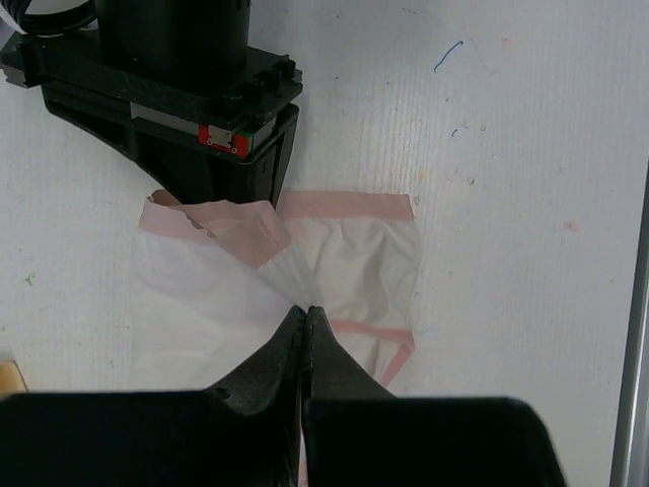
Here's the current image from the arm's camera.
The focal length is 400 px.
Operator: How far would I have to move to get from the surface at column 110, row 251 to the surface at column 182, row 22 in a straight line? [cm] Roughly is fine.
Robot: 14 centimetres
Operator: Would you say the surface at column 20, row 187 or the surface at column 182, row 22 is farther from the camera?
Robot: the surface at column 20, row 187
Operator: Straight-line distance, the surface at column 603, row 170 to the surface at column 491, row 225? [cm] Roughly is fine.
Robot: 8 centimetres
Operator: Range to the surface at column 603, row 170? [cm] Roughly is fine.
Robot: 24 centimetres
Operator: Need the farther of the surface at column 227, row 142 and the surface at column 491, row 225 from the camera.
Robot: the surface at column 491, row 225
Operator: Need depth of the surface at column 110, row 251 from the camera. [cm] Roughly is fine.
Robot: 23 centimetres
